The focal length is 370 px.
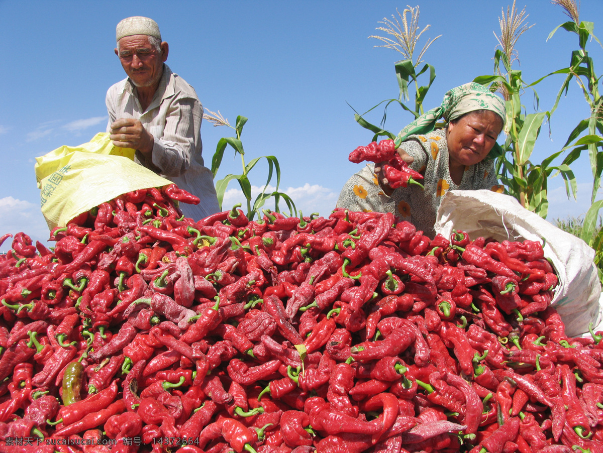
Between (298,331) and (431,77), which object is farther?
(431,77)

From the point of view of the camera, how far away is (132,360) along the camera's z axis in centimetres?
173

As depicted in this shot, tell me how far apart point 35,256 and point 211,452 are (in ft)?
6.50

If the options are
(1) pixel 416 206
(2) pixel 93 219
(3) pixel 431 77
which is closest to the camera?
(2) pixel 93 219

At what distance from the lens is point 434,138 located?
3543mm

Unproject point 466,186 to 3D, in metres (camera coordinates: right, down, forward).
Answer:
(1.67, -0.41, 3.81)

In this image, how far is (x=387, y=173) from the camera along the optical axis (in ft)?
8.87

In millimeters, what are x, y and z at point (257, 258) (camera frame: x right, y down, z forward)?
(-248, 180, 2117)

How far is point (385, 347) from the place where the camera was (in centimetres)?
153

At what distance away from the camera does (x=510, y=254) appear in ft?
7.07

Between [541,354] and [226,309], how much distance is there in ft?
5.20

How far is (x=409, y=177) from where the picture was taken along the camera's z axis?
8.68 ft

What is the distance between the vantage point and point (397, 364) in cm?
148

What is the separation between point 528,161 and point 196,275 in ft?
16.4

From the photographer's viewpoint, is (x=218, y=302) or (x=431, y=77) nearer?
(x=218, y=302)

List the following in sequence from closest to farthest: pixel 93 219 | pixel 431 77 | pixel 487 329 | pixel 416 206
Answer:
pixel 487 329
pixel 93 219
pixel 416 206
pixel 431 77

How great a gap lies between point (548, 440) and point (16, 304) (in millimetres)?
2747

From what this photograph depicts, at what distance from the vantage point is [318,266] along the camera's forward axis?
2.01 m

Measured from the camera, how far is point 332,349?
1665mm

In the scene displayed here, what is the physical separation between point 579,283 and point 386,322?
136cm

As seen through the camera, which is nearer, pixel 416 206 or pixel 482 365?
pixel 482 365

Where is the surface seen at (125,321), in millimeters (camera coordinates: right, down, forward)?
(-940, 510, 2006)

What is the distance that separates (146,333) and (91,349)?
35 centimetres
